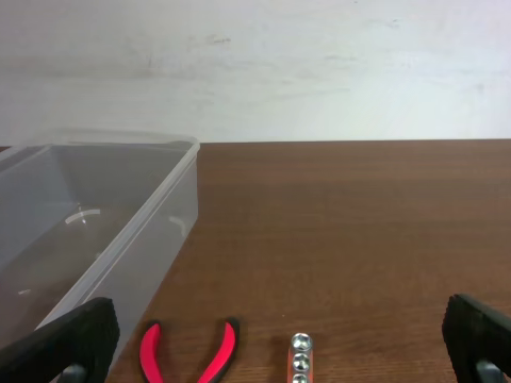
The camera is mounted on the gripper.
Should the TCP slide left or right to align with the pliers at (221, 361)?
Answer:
To grasp the pliers at (221, 361), the jaws have to slide left.
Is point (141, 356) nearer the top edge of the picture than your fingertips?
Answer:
No.
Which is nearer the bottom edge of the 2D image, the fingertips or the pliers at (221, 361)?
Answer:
The pliers at (221, 361) is nearer the bottom of the 2D image than the fingertips.
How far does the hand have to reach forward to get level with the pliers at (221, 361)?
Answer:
The pliers at (221, 361) lies ahead of the gripper tips, along the gripper axis, by 3.9 in.
